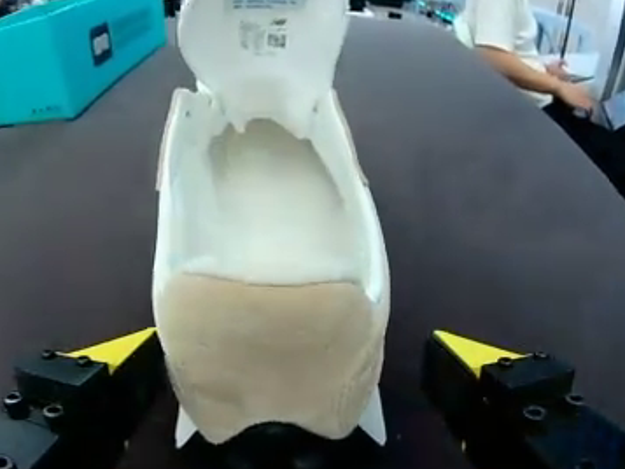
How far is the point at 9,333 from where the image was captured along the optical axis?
0.172 metres

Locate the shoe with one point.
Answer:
(266, 266)

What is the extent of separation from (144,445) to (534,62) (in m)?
1.336

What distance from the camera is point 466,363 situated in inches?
3.24

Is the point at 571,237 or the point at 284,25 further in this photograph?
the point at 571,237

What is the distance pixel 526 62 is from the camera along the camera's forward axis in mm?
957

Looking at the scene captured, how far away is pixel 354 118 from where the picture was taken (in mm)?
387

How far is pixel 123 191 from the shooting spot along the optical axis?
279 millimetres

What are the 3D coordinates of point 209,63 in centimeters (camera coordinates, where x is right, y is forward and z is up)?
(-4.8, 15.4, 7.8)

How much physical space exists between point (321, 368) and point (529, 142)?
0.406 metres

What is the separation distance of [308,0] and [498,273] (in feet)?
0.676

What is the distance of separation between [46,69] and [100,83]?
102 mm

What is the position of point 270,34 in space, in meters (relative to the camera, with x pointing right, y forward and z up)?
(-0.019, 0.154, 0.093)

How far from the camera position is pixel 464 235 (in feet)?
0.850

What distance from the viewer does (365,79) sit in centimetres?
48.0

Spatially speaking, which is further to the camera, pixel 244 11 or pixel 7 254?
pixel 7 254

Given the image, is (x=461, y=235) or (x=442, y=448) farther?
(x=461, y=235)

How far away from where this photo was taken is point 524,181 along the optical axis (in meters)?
0.315
